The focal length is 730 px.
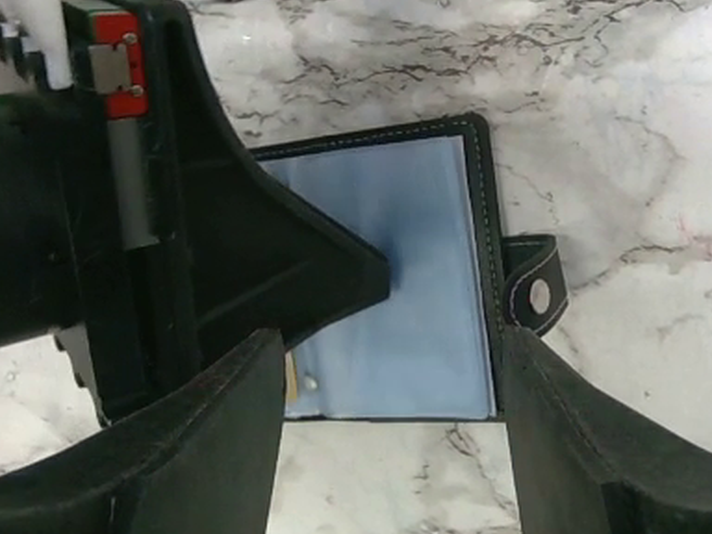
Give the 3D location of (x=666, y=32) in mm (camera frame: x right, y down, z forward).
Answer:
(90, -68, 202)

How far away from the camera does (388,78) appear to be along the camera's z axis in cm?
24.0

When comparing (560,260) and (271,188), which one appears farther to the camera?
(560,260)

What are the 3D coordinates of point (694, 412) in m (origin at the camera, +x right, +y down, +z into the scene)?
(0.107, 0.046, 0.222)

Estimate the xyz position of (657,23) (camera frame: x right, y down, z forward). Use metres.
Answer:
(0.088, -0.071, 0.203)

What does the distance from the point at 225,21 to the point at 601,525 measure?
23.4 cm

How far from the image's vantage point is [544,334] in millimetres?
214

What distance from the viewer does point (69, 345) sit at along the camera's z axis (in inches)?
7.12

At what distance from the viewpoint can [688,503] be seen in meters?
0.06

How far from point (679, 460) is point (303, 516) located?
0.24 m

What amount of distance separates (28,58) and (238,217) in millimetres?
65

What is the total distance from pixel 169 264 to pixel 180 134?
0.099ft

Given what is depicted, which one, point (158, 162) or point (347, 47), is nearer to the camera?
point (158, 162)

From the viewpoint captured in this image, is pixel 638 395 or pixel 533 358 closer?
pixel 533 358

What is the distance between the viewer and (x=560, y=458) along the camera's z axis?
0.09 metres

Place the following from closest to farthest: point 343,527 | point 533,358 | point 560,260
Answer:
point 533,358 → point 560,260 → point 343,527

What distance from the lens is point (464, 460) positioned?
26.0 centimetres

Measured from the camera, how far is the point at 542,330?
21.2 centimetres

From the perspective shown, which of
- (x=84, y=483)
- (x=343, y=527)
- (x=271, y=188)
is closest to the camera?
(x=84, y=483)

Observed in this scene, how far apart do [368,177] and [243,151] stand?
0.07 metres

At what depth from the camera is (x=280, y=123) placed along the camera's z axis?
260 millimetres

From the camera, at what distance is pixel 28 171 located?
0.15m

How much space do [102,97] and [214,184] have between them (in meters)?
0.04
